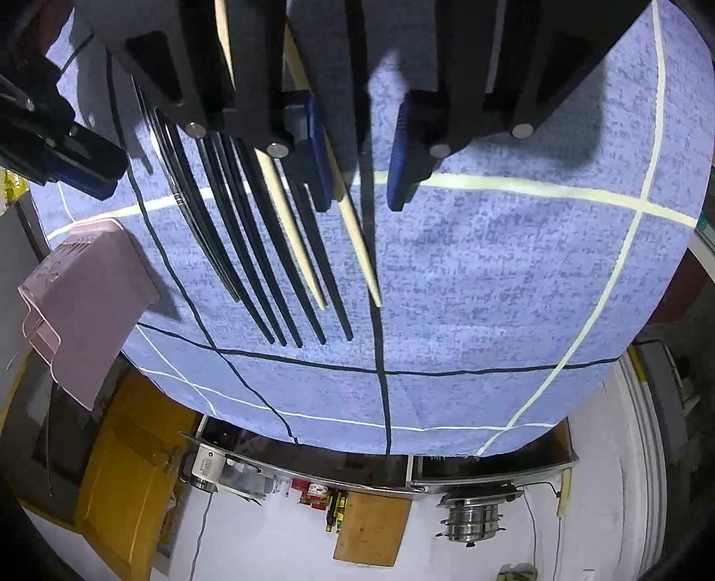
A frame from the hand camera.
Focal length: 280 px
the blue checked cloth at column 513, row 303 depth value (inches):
6.0
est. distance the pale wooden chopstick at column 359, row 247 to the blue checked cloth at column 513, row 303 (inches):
4.0
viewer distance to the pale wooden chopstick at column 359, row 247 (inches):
5.7
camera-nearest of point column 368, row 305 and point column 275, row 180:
point column 275, row 180
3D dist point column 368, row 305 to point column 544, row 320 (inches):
4.8
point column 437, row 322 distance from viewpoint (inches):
6.8
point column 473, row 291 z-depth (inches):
6.0
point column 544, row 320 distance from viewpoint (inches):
6.1
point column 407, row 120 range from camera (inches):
2.7
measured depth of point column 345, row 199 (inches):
5.1
